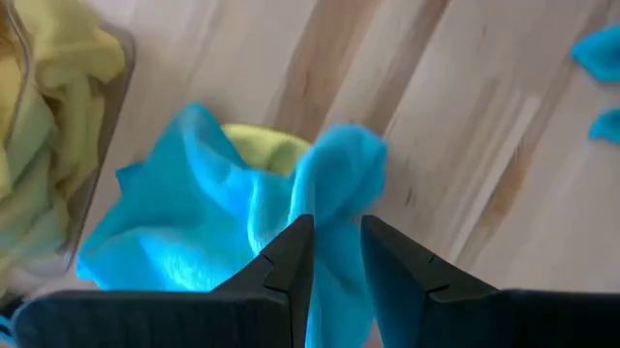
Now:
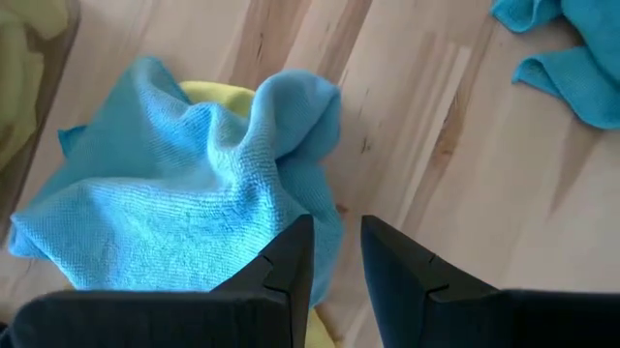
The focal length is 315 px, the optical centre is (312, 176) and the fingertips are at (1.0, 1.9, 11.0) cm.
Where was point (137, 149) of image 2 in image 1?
[184, 194]
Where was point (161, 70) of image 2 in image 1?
[208, 122]
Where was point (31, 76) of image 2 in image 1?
[93, 122]
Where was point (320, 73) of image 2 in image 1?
[367, 121]
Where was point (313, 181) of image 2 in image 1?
[351, 246]
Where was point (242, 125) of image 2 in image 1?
[284, 196]
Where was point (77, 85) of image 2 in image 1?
[132, 123]
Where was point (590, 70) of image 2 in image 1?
out of view
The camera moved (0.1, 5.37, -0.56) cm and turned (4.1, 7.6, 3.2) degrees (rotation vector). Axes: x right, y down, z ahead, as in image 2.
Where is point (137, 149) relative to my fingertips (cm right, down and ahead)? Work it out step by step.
Same point in image 1: (184, 194)
Lens distortion: small
Corrected for the turn = (184, 194) rotated by (-4.1, -7.6, -3.2) degrees = (133, 228)
Parallax in y = 228 - 149 = 79 px
Pixels from centre = 228 - 176 = 52 px
Depth = (focal length · move down - pixels from centre · move ahead) / parallax = (315 · 5.37 - 52 · (-0.56)) / 79 = (1691.55 - (-29.12)) / 79 = 1720.67 / 79 = 21.8 cm
Right of the camera = (x - centre x) · depth / focal length = (137 - 312) · 21.8 / 315 = -12.1 cm
Down from the camera = (y - centre y) · depth / focal length = (149 - 176) · 21.8 / 315 = -1.9 cm
From the fingertips = (right, down, depth) - fingertips = (-12.1, -1.9, 21.8) - (1.0, 1.9, 11.0) = (-13.1, -3.8, 10.8) cm
Would closing now pinch that exact spot? no
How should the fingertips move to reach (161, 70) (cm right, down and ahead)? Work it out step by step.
Same point in image 1: (208, 122)
Lens distortion: small
Corrected for the turn = (208, 122) rotated by (-4.1, -7.6, -3.2) degrees = (158, 150)
Parallax in y = 150 - 70 = 80 px
Pixels from centre = 150 - 176 = -26 px
Depth = (focal length · move down - pixels from centre · move ahead) / parallax = (315 · 5.37 - (-26) · (-0.56)) / 80 = (1691.55 - 14.56) / 80 = 1676.99 / 80 = 21.0 cm
Right of the camera ≈ -10.2 cm
Down from the camera ≈ -7.2 cm
From the fingertips = (right, down, depth) - fingertips = (-10.2, -7.2, 21.0) - (1.0, 1.9, 11.0) = (-11.2, -9.1, 10.0) cm
Would closing now pinch that exact spot? no
